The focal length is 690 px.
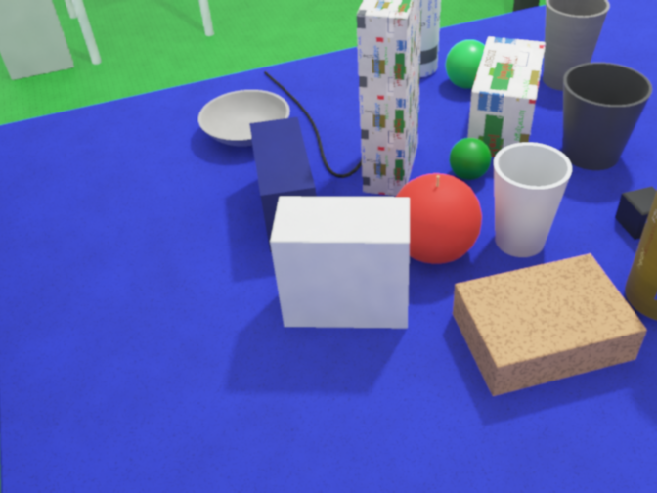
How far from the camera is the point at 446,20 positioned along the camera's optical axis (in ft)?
7.820

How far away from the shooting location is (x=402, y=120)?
639 mm

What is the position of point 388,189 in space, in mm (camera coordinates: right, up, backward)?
(61, 58, -698)

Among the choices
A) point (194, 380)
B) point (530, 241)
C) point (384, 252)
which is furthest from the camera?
point (530, 241)

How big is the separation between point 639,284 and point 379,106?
27.3 cm

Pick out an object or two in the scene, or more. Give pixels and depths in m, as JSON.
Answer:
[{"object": "block", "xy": [280, 164], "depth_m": 0.638}, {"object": "box", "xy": [505, 93], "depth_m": 0.687}]

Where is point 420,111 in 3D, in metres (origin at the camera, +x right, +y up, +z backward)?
(0.109, 0.160, -0.814)

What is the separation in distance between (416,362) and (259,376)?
0.408ft

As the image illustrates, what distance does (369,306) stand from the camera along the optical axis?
561 mm

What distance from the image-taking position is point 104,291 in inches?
24.84

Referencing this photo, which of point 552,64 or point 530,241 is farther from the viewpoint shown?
point 552,64

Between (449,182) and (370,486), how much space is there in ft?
0.859

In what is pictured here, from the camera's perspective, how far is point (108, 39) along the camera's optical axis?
2.403 meters

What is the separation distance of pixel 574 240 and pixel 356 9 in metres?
2.027

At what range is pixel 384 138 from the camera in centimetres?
65.7

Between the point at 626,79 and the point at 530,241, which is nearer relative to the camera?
the point at 530,241

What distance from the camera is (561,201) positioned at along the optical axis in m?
0.680

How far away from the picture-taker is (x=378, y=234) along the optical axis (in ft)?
1.696
